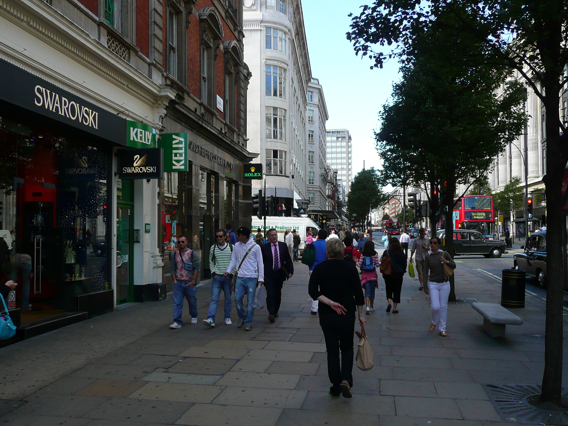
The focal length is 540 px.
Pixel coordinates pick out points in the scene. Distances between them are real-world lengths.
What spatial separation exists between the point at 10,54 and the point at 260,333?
5.90 metres

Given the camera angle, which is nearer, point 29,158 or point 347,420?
point 347,420

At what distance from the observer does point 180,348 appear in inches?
314

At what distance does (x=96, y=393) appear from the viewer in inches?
229

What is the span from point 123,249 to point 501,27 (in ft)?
30.6

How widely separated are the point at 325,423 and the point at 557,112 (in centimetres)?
407

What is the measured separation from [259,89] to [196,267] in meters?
37.4

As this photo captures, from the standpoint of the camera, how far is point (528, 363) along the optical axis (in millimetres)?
7304

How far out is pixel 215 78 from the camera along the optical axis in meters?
19.4

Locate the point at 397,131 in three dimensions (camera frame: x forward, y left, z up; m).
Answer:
(14.74, -3.10, 2.23)

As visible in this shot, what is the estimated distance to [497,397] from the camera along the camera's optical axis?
572 centimetres

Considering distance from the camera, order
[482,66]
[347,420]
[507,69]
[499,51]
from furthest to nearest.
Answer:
1. [507,69]
2. [482,66]
3. [499,51]
4. [347,420]

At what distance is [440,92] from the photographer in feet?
46.6

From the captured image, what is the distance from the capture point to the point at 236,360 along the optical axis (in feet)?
24.0

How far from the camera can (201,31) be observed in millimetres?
17613

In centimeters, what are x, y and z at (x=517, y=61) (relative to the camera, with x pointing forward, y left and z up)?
(704, -305, 198)

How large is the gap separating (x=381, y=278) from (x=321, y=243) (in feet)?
32.4

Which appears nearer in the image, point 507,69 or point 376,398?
point 376,398

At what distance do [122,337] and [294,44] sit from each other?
48970 millimetres

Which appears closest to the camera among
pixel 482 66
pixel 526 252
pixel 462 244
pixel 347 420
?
pixel 347 420

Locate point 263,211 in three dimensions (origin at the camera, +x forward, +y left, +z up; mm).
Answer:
(20978, 811, 66)

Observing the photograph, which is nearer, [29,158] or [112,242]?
[29,158]

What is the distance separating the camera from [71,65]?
9.68 metres
